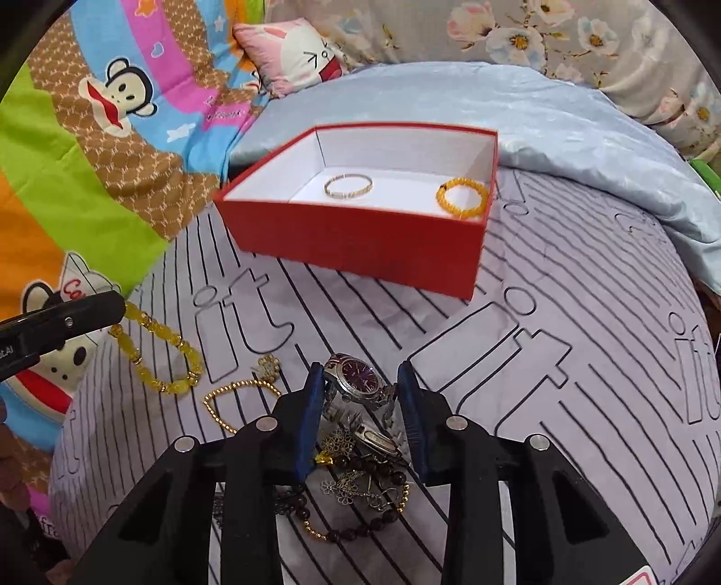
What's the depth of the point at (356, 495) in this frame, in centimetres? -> Maybe 12.4 cm.
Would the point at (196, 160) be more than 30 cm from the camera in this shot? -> Yes
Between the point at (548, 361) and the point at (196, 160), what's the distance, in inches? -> I'd say 22.5 in.
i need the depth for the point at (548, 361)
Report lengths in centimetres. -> It's about 14.6 cm away.
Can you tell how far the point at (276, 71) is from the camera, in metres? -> The depth is 0.625 m.
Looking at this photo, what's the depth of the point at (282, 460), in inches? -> 2.6 in.
